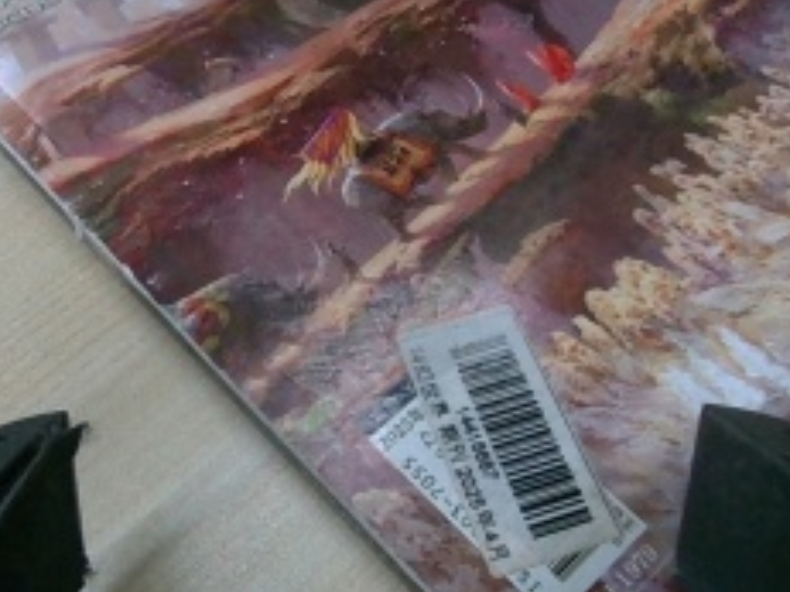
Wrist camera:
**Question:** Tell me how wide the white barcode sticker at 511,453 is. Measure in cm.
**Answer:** 1.9cm

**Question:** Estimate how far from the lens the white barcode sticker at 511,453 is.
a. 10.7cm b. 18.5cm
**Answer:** a. 10.7cm

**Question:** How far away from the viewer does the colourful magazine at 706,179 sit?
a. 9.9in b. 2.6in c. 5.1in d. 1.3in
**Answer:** c. 5.1in

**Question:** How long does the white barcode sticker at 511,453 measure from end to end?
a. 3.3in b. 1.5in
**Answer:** b. 1.5in

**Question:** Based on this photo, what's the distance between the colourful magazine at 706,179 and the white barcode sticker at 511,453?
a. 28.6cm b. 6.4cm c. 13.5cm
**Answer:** b. 6.4cm

